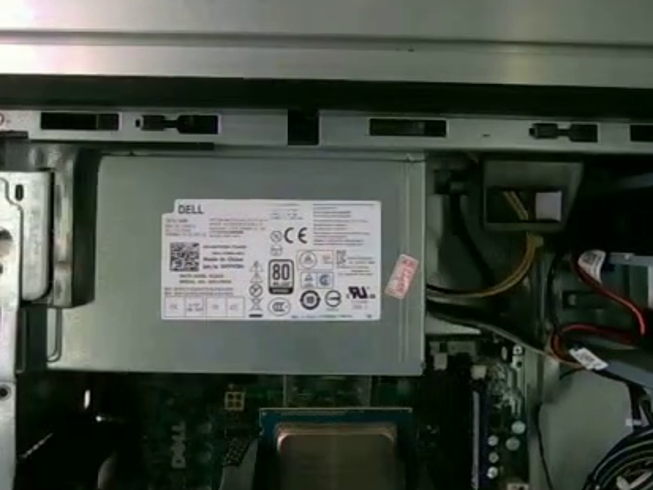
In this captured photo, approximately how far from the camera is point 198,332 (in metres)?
0.22

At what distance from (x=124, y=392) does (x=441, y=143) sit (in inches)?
8.49

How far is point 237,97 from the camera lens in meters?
0.21

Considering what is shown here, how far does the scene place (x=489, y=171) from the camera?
23.0 centimetres

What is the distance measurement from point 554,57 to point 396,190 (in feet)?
0.74

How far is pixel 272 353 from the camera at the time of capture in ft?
0.73

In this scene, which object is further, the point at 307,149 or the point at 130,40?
the point at 130,40

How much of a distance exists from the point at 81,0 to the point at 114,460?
0.881ft

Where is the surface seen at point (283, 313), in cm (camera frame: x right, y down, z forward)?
(-1.5, 2.4, 22.3)

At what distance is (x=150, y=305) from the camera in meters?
0.22

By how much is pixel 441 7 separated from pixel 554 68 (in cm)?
8.0

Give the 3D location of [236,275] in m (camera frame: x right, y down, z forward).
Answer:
(-0.032, 0.011, 0.222)

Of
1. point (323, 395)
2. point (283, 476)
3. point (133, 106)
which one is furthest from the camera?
point (323, 395)

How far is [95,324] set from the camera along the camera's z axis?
0.717 feet

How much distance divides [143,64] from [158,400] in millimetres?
202

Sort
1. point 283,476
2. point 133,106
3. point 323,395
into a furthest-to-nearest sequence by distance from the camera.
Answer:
point 323,395, point 133,106, point 283,476

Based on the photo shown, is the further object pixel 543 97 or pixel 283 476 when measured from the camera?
pixel 543 97

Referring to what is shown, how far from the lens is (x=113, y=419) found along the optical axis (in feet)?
0.96

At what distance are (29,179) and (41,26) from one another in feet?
0.70

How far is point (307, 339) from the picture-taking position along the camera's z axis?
224 mm

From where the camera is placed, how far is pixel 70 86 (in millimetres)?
203

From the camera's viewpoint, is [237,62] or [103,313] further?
[237,62]

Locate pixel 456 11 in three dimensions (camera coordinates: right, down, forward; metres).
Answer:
(0.080, -0.145, 0.387)
